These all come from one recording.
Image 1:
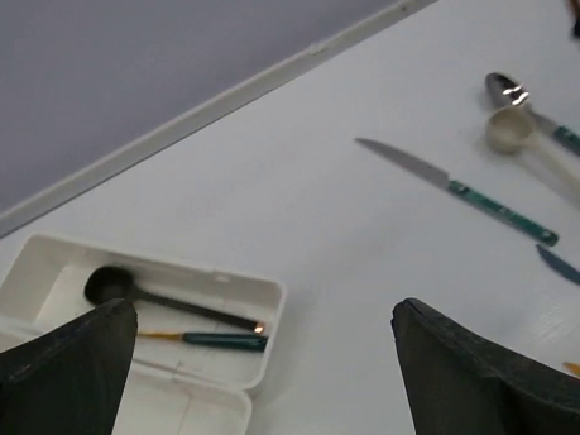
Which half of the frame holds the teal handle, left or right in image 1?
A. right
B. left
A
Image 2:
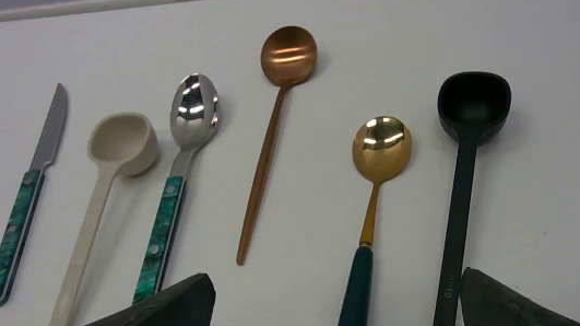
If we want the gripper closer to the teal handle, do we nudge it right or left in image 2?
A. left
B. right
A
